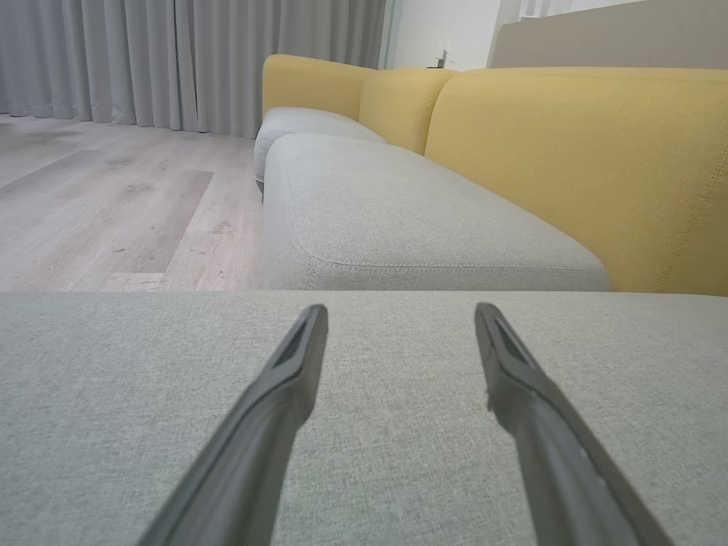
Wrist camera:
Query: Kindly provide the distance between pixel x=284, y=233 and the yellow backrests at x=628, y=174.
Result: 60.6 cm
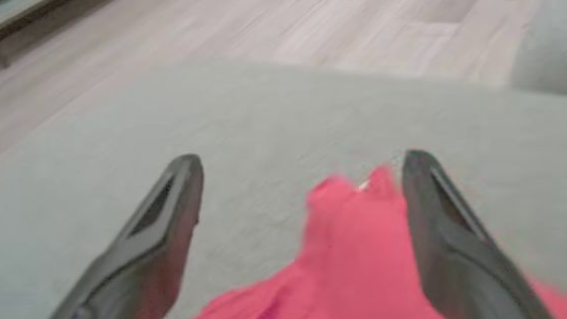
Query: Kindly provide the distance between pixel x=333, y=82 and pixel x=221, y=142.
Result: 10.2 cm
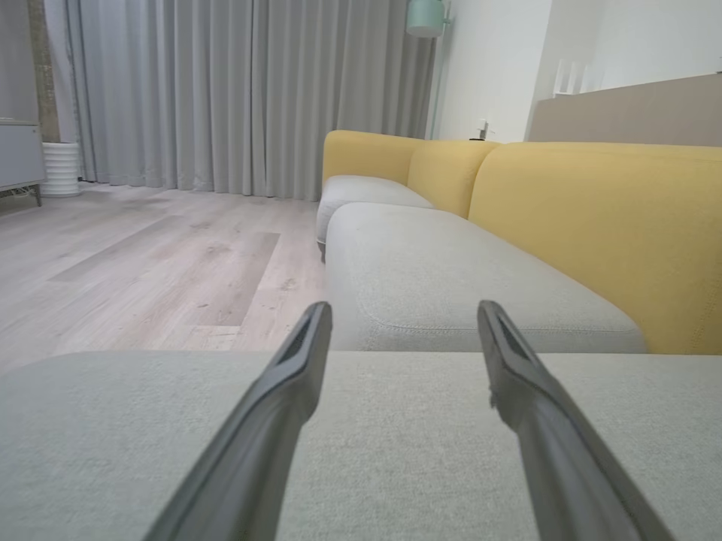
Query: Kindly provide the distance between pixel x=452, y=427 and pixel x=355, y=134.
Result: 281.8 cm
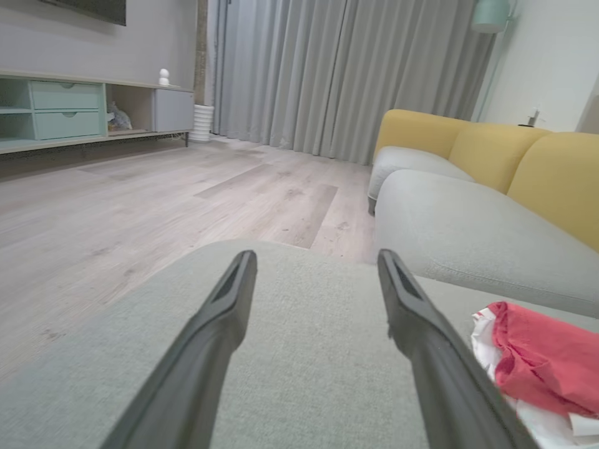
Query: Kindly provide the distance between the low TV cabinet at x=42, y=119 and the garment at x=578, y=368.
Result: 211.1 cm
